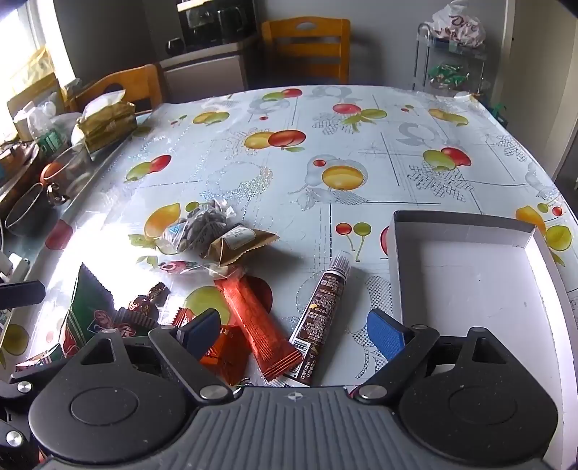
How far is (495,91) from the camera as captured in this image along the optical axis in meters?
1.07

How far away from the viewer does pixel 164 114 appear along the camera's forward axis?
56.5 centimetres

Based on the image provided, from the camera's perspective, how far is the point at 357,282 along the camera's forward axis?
0.811 ft

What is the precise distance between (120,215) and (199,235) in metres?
0.19

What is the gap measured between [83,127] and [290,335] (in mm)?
608

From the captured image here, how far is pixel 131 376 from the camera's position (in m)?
0.05

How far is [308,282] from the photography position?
0.25 meters

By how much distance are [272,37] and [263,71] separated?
20.5 cm

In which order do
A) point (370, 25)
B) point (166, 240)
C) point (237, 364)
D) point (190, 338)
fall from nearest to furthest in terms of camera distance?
point (190, 338) → point (237, 364) → point (166, 240) → point (370, 25)

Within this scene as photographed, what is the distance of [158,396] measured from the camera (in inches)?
1.97

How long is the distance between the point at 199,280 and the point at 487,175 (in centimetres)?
42.9

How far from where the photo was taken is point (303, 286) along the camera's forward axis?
25.0 centimetres

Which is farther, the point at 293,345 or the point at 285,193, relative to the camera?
the point at 285,193

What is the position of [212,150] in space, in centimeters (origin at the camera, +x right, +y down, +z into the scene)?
(-13.9, -16.3, 42.1)

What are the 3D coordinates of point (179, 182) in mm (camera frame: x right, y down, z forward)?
(-176, -98, 375)

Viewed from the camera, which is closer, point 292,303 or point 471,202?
point 292,303

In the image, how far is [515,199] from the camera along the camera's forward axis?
0.29 meters

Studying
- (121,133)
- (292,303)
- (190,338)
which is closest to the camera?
(190,338)

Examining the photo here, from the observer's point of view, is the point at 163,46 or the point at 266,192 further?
the point at 163,46

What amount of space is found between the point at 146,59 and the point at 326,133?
1448 millimetres

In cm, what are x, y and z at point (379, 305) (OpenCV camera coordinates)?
(7.6, 5.2, 23.0)

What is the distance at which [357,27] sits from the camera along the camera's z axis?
1.01m

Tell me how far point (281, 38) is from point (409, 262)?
1.38m
